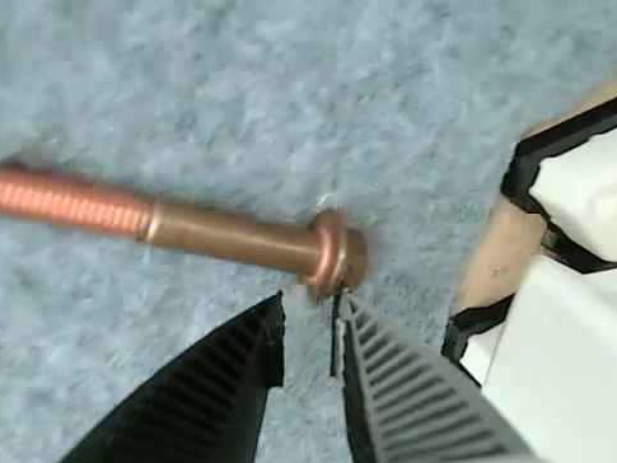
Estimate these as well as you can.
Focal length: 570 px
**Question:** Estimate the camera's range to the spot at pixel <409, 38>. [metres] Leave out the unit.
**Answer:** 0.12

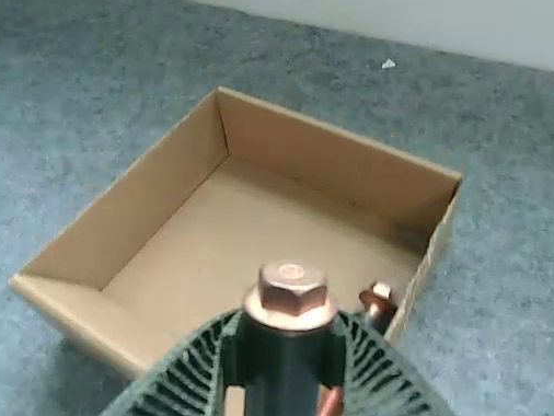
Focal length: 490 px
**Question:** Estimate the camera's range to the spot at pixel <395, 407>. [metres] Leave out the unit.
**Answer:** 0.09

